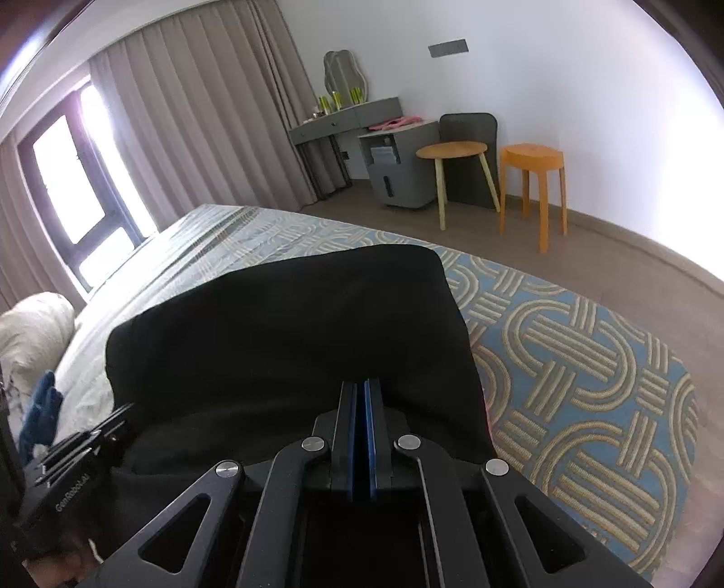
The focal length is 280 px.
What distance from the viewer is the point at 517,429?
3.65 inches

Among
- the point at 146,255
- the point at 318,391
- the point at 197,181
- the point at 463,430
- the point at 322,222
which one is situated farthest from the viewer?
the point at 197,181

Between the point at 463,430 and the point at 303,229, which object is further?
the point at 303,229

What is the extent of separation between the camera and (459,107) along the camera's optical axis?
1149mm

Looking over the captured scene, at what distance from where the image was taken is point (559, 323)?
0.119 m

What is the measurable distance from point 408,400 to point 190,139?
2.293 meters

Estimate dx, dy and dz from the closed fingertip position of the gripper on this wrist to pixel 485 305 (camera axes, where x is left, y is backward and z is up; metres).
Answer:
(-0.070, -0.019, 0.042)

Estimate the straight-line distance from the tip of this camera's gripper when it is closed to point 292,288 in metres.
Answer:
0.060

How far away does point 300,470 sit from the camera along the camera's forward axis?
0.060 metres

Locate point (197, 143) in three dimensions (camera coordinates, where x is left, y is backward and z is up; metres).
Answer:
(1.219, -1.499, 1.286)

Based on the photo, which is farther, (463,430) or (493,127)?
(493,127)

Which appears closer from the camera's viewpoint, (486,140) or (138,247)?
(486,140)

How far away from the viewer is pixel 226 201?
1846 mm

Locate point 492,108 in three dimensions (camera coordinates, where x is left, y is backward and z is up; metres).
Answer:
(-0.673, -1.012, 1.066)

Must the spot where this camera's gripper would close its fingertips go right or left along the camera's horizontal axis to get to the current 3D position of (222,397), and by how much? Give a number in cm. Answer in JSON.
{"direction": "left", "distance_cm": 7.2}

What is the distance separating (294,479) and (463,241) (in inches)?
50.92

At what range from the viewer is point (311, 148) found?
2.066 metres

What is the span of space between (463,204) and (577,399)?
1626 millimetres

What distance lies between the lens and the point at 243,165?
1810mm

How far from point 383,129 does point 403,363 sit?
166.7 cm

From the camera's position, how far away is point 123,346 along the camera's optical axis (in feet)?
0.458

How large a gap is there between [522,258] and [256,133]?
6.798ft

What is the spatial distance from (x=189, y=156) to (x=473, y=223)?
198.8 cm

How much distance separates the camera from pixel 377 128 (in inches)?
55.05

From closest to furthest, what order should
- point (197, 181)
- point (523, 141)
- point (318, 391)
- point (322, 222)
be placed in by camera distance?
point (318, 391) < point (322, 222) < point (523, 141) < point (197, 181)

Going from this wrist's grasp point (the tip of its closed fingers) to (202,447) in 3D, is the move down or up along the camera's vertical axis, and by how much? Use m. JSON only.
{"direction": "down", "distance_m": 0.032}

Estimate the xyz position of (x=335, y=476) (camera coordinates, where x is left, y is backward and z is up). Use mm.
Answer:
(7, -62, -41)
